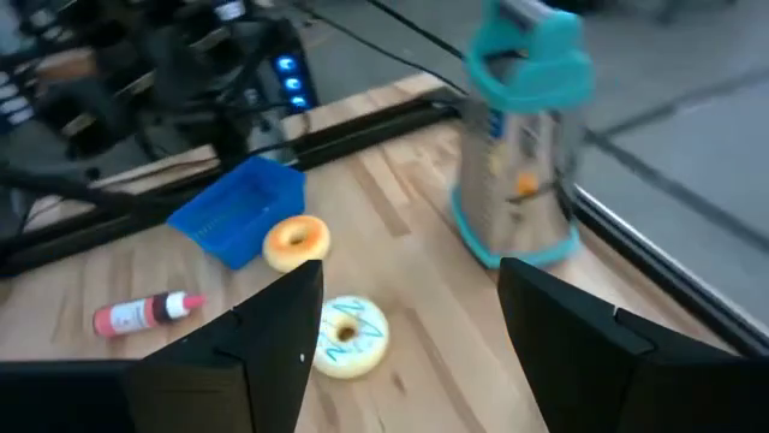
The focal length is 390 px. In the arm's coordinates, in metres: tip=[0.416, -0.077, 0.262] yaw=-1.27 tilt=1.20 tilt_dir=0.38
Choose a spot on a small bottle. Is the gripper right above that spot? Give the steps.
Small bottle: at (124, 318)
Where the gripper would land: below the picture
Gap right in the picture ≈ -0.342 m
Gap up in the picture ≈ 0.169 m
Picture right, in the arm's axes = (cos(yaw), sin(yaw)) = (cos(-1.27), sin(-1.27)) = (0.296, -0.955)
Picture up, in the arm's axes = (-sin(yaw), cos(yaw)) = (0.955, 0.296)
Move = gap right × picture right + gap up × picture up = -0.342 × (0.296, -0.955) + 0.169 × (0.955, 0.296) = (0.060, 0.377) m
New position = tip + move = (0.416, -0.077) + (0.060, 0.377) = (0.476, 0.300) m
Distance to move = √(0.060² + 0.377²) = 0.382 m
Lined up (within 0.02 m)? 0.382 ≥ 0.02, so no
